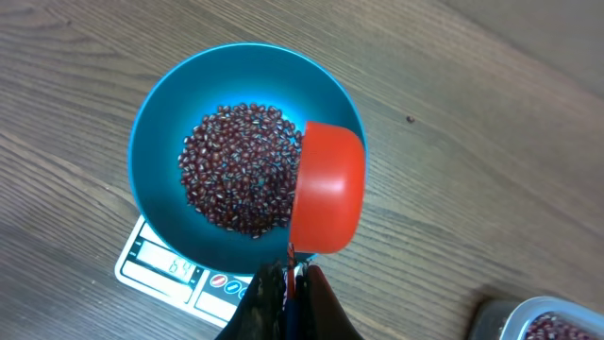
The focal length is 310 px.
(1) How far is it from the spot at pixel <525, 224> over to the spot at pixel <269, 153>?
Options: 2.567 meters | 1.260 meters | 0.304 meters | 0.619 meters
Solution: 0.304 meters
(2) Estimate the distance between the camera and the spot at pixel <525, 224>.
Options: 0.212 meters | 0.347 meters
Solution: 0.347 meters
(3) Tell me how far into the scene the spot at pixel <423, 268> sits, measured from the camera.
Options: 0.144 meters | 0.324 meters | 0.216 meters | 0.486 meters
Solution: 0.324 meters
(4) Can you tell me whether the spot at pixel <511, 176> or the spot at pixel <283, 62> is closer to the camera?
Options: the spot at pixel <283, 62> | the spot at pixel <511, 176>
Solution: the spot at pixel <283, 62>
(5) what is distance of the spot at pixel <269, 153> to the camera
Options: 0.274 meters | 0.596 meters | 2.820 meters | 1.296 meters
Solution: 0.274 meters
